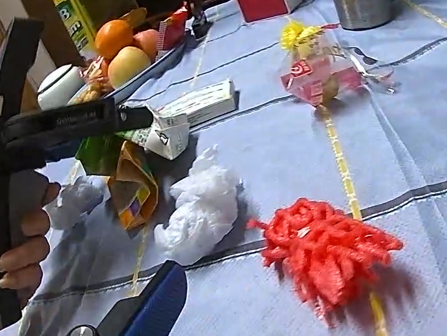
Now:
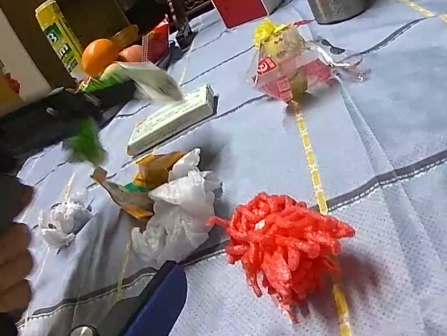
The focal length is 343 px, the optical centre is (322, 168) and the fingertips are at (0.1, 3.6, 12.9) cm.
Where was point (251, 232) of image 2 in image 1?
[295, 238]
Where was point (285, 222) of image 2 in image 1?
[338, 231]
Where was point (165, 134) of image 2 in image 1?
[184, 125]
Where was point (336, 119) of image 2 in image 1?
[367, 129]
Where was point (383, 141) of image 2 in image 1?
[416, 156]
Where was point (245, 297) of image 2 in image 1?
[277, 300]
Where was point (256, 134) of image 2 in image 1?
[282, 135]
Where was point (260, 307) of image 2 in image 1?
[294, 311]
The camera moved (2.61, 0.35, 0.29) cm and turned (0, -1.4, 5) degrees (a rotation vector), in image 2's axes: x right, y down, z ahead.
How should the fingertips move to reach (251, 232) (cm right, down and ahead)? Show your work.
Match in image 1: (295, 238)
Lens distortion: small
With the camera's turn undone = (295, 238) rotated by (0, 1.4, -5) degrees = (310, 240)
Parallax in x = 310 − 251 = 59 px
Pixels from centre = 310 − 322 = -12 px
Depth = (focal length × move right − pixels from centre × move ahead) ÷ parallax = (343 × 2.61 − (-12) × 0.29) ÷ 59 = (895.23 − (-3.48)) ÷ 59 = 898.71 ÷ 59 = 15.2 cm
Right of the camera = (x − centre x) × depth ÷ focal length = (251 − 322) × 15.2 ÷ 343 = -3.1 cm
Down from the camera = (y − centre y) × depth ÷ focal length = (232 − 168) × 15.2 ÷ 343 = 2.8 cm
Offset = (right, down, depth) − fingertips = (-3.1, 2.8, 15.2) − (0.1, 3.6, 12.9) = (-3.2, -0.8, 2.3) cm
Between the fingers? no
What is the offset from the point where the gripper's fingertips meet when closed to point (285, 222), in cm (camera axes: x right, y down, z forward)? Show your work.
Match in image 1: (338, 231)
Lens distortion: small
With the camera's turn undone = (338, 231) rotated by (0, 1.4, -5) degrees = (352, 229)
Parallax in x = 352 − 285 = 67 px
Pixels from centre = 352 − 322 = 30 px
Depth = (focal length × move right − pixels from centre × move ahead) ÷ parallax = (343 × 2.61 − 30 × 0.29) ÷ 67 = (895.23 − 8.7) ÷ 67 = 886.53 ÷ 67 = 13.2 cm
Right of the camera = (x − centre x) × depth ÷ focal length = (285 − 322) × 13.2 ÷ 343 = -1.4 cm
Down from the camera = (y − centre y) × depth ÷ focal length = (222 − 168) × 13.2 ÷ 343 = 2.1 cm
Offset = (right, down, depth) − fingertips = (-1.4, 2.1, 13.2) − (0.1, 3.6, 12.9) = (-1.5, -1.5, 0.3) cm
Between the fingers? maybe
